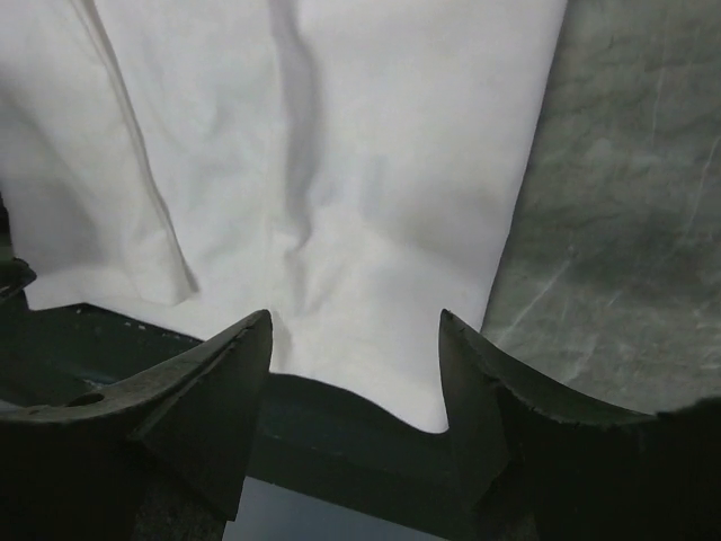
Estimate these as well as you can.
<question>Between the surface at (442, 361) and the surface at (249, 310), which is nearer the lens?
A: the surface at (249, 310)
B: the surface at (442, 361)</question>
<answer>B</answer>
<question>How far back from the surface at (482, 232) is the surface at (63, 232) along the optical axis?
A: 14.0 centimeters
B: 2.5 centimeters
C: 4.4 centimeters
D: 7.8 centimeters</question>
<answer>D</answer>
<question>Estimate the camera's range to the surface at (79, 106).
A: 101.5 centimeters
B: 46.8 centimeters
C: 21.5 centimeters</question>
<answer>C</answer>
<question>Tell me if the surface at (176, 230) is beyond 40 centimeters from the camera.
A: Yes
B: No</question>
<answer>B</answer>
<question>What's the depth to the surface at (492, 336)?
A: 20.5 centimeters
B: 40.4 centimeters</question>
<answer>A</answer>
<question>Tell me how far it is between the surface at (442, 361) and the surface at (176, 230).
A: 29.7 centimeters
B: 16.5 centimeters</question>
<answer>B</answer>
